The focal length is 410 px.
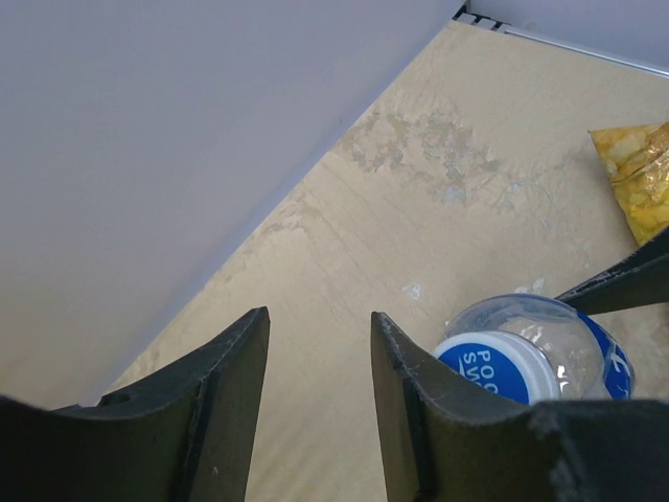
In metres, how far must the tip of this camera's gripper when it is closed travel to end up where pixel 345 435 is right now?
0.215

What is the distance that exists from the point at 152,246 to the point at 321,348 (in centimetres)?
17.7

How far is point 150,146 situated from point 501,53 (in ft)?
1.329

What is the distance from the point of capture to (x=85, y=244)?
316 mm

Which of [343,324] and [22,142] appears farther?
[343,324]

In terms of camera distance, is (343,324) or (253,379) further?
(343,324)

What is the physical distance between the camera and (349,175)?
445 mm

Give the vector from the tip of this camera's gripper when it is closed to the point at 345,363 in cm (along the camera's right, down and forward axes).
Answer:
(1.2, 7.0, 20.4)

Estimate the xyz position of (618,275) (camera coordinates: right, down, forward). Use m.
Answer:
(0.113, 0.009, 0.165)

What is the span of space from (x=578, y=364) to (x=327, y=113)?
0.390 metres

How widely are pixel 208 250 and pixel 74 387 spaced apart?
175mm

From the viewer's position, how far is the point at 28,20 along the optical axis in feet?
0.747

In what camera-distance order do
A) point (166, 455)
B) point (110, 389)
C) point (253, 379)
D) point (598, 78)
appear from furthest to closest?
1. point (598, 78)
2. point (110, 389)
3. point (253, 379)
4. point (166, 455)

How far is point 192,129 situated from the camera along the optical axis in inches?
13.26

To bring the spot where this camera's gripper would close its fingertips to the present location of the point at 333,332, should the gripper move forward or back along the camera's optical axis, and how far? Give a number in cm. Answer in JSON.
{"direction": "forward", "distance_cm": 21.9}

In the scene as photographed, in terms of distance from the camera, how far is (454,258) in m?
0.373

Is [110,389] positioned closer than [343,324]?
No

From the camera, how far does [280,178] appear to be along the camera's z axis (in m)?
0.444

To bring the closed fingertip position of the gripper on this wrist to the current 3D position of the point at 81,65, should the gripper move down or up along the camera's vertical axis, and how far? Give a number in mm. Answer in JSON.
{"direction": "up", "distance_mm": 145}

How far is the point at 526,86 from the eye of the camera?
446 millimetres

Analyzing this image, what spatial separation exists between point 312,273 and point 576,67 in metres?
0.367

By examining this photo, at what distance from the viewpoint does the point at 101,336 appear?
370mm

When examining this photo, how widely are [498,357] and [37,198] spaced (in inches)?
12.02

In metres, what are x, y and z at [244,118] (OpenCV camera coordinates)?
(-0.089, -0.124, 0.370)

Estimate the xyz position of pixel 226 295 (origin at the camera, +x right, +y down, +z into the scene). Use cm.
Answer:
(-11.6, 4.1, 41.0)

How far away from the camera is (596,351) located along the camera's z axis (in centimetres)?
12.8

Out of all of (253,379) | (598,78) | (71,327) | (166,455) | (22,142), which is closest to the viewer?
(166,455)
